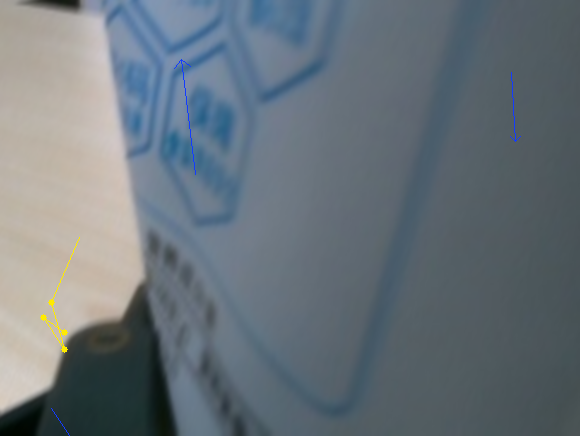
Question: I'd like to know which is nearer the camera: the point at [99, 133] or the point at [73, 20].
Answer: point at [99, 133]

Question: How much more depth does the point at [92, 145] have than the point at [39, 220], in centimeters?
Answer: 6.7

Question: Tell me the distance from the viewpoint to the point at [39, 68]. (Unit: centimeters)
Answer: 42.0

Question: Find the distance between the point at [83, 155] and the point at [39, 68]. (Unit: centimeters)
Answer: 17.0

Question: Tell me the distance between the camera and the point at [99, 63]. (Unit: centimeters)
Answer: 43.6

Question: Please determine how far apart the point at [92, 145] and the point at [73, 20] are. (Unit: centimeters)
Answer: 30.7

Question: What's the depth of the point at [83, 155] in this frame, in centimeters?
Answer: 30.1

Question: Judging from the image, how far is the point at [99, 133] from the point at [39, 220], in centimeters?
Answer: 9.8

